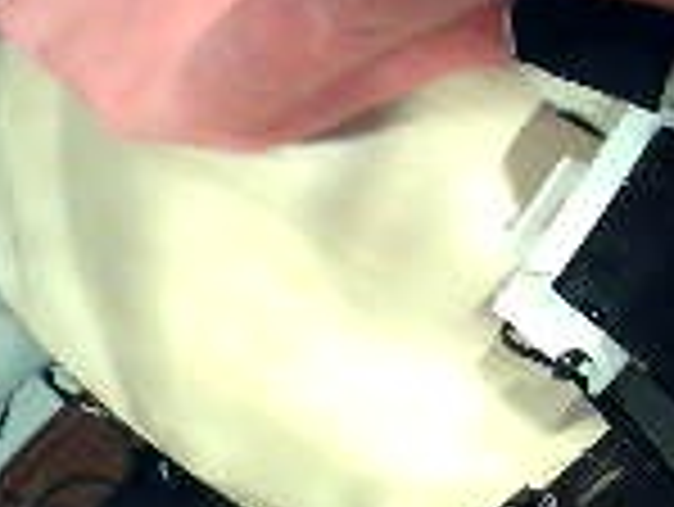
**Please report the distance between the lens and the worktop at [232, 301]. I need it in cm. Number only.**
14.0

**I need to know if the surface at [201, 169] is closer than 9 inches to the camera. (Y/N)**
Y

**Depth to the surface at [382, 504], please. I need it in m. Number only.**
0.154

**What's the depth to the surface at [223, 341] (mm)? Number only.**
153

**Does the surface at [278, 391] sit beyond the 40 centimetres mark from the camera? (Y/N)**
N

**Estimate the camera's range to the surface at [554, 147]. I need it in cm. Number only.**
7.4

